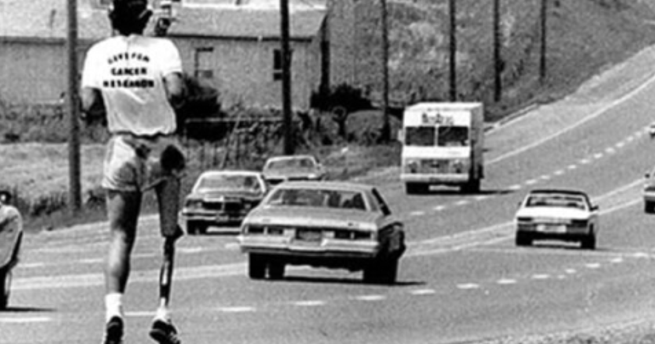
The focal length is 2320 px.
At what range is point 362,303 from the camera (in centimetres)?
2539

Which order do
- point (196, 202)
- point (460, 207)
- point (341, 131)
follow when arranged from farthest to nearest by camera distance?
point (341, 131) > point (460, 207) > point (196, 202)

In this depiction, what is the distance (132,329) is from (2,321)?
102cm

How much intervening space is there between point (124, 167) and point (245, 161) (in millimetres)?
50880

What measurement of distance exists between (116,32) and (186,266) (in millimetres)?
21753

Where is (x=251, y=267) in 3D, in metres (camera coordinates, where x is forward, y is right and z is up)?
(28.62, -0.94, -1.18)

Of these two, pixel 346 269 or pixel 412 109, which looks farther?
pixel 412 109

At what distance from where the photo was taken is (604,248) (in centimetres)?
4745

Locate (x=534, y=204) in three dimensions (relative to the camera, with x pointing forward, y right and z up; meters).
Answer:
(48.32, 4.31, -0.67)

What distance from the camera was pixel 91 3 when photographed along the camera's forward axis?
6161 cm

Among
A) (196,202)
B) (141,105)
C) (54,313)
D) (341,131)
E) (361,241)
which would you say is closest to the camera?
(141,105)

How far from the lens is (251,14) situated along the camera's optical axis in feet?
245

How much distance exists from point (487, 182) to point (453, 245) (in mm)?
25089

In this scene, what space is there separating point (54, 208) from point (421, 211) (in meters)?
18.8

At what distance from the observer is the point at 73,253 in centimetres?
3338

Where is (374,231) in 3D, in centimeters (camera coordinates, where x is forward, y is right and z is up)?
(2858, 58, -74)

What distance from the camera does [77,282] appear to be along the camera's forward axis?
25.6 meters

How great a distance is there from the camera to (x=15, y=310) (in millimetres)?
19717

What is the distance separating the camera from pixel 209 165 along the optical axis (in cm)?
6145

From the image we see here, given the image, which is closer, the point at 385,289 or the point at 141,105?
the point at 141,105

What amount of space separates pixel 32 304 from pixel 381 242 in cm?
834

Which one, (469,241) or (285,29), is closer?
(469,241)

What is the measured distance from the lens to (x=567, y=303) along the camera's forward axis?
29195mm
